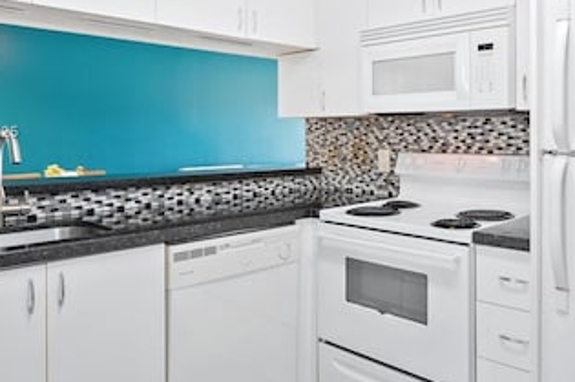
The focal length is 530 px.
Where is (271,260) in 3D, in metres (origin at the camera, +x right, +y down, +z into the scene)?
(-0.06, 0.30, 2.44)

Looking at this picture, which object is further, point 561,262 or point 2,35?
point 2,35

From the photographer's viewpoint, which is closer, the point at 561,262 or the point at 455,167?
the point at 561,262

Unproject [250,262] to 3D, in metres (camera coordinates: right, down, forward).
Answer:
(-0.14, 0.30, 2.37)

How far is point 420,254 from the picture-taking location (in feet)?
6.57

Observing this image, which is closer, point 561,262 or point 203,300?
point 561,262

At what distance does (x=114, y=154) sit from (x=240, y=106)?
2.49 ft

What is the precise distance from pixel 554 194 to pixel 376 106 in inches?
46.2

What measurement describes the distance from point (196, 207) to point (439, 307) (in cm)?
131

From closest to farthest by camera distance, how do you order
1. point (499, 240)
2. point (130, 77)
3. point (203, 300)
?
point (499, 240)
point (203, 300)
point (130, 77)

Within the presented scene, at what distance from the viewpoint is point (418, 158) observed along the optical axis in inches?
105

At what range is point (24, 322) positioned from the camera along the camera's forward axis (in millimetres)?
1839

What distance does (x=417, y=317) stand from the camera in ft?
6.87

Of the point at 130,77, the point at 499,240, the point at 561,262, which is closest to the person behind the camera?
the point at 561,262

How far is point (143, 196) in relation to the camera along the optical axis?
2.57 m

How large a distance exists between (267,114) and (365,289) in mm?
1370

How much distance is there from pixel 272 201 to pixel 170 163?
0.58 m

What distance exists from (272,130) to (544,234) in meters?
1.99

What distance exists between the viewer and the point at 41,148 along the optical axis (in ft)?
8.14

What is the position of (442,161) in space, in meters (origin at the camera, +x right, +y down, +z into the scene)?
(0.79, -0.15, 2.56)

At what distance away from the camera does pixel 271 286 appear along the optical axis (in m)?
2.47

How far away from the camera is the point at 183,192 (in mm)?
2692

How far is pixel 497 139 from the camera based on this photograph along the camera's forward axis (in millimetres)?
2381
